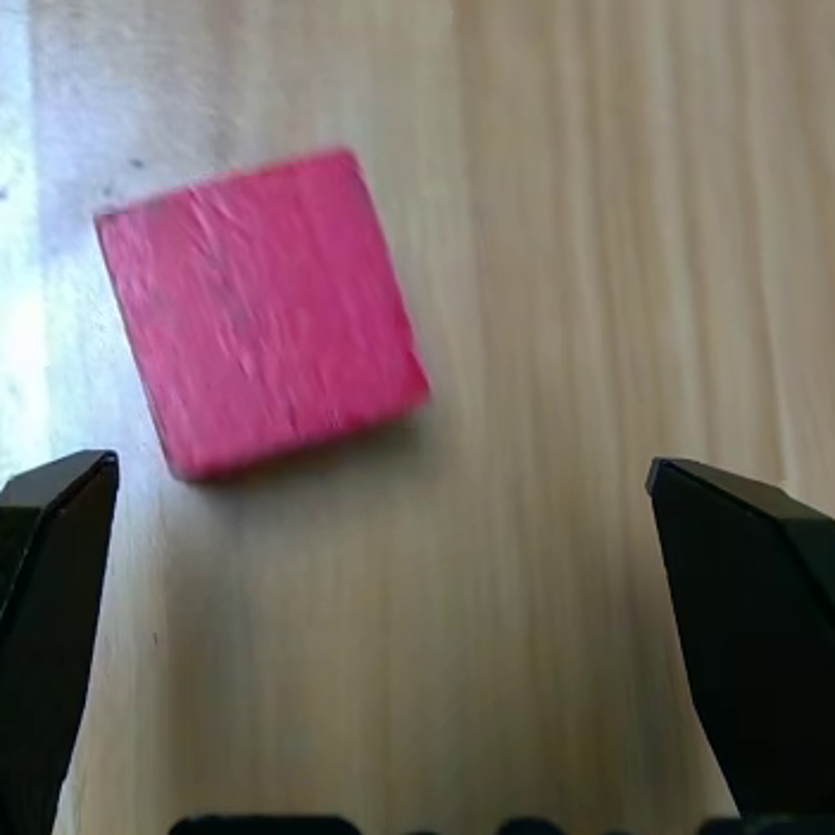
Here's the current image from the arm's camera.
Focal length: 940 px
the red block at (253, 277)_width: 4.0 centimeters
